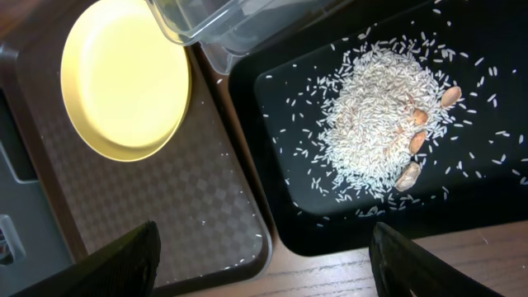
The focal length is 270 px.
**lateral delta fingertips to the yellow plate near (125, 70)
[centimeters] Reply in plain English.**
Around 16.4 centimetres to the left.

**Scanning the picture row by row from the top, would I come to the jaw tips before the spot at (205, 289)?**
Yes.

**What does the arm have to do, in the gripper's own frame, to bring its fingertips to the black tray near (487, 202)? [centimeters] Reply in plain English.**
The gripper should go 18.3 centimetres to the right, 6.0 centimetres down and 10.8 centimetres forward.

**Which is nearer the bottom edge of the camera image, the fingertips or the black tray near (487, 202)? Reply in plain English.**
The fingertips are nearer the bottom of the camera image than the black tray near (487, 202).

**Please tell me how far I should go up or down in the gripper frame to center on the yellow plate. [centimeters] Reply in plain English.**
Target offset 2.3 centimetres up.

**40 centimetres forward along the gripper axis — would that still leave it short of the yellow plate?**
No

